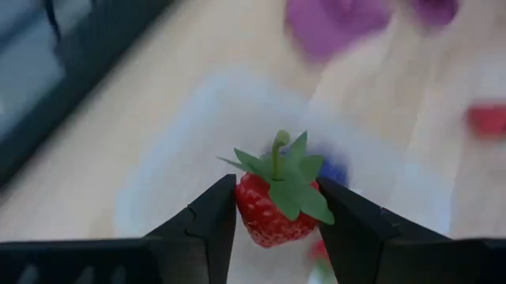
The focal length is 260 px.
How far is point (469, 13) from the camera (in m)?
0.283
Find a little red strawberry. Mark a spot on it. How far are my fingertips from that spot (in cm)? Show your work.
Where the fingertips would meet: pixel (278, 189), depth: about 11.0 cm
Little red strawberry: pixel (270, 207), depth: about 8.4 cm
Ahead = object depth - fingertip depth = 8.4 - 11.0 = -2.6 cm
Right of the fingertips: about -0.5 cm
Down from the fingertips: about 0.1 cm
Total distance = sqrt(ahead^2 + right^2 + down^2) = sqrt((-2.6)^2 + (-0.5)^2 + 0.1^2) = 2.6 cm
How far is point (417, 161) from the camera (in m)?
0.216
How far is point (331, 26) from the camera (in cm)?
25.0
